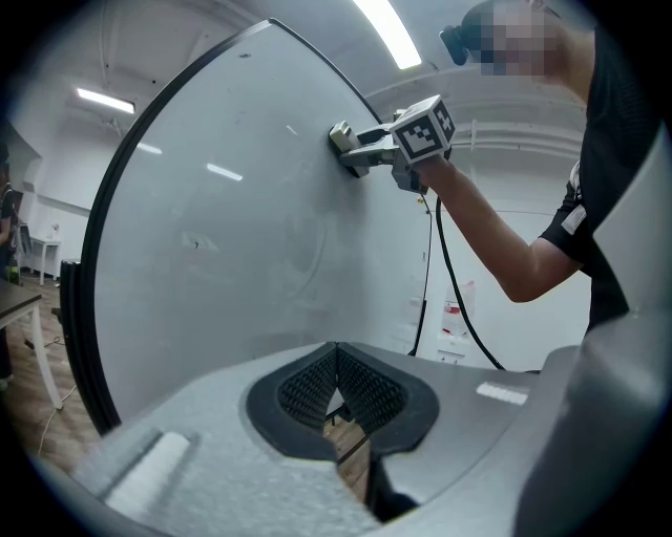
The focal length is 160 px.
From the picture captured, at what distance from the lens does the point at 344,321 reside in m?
0.333

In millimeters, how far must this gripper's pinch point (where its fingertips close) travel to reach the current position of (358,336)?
298

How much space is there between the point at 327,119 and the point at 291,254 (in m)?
0.291

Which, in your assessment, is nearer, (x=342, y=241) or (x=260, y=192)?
(x=260, y=192)

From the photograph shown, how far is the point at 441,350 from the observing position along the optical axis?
115.8cm

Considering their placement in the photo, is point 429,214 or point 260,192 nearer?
point 260,192

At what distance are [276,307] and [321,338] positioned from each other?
0.387 feet

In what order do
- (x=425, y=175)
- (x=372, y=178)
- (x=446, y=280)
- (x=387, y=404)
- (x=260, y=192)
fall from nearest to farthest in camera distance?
(x=387, y=404) < (x=260, y=192) < (x=425, y=175) < (x=372, y=178) < (x=446, y=280)

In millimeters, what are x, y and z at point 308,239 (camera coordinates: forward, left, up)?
(251, 46, 44)

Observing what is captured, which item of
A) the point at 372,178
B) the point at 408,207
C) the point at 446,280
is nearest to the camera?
the point at 372,178

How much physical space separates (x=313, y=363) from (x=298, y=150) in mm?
286

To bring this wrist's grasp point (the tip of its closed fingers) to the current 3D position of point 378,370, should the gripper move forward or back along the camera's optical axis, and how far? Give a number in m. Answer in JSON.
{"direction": "back", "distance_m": 0.040}

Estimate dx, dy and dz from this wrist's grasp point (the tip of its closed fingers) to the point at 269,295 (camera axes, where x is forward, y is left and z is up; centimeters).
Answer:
(9.7, 10.1, 1.4)

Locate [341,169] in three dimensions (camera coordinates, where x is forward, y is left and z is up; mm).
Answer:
(298, -11, 202)

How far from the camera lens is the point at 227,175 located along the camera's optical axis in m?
0.153

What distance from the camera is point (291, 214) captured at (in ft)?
0.737

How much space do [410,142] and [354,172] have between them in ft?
0.497

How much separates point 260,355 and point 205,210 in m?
0.202

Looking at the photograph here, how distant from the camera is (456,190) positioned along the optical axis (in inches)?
8.39

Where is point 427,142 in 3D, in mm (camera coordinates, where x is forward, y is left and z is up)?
(167, -126, 172)

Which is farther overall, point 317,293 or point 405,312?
point 405,312

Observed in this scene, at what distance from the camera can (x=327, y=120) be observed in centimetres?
25.6

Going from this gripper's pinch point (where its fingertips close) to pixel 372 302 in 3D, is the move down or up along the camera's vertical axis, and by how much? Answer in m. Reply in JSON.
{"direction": "down", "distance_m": 0.044}

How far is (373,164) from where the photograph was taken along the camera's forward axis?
0.249 meters

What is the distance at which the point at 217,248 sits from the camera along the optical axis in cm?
15.6

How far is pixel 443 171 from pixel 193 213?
352mm

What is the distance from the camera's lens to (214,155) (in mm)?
137
